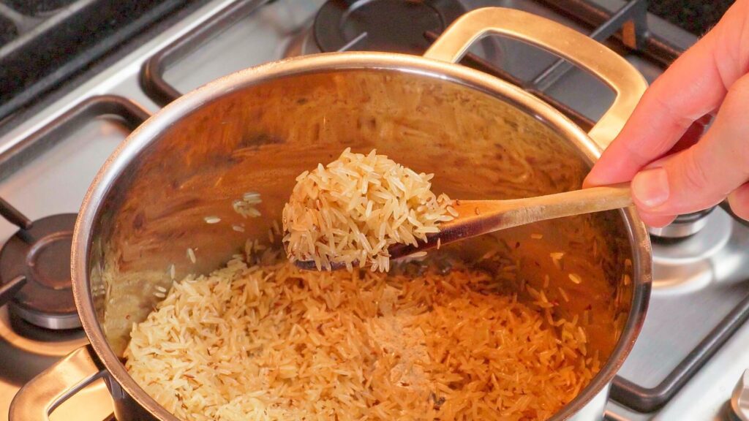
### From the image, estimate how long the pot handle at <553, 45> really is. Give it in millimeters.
85 mm.

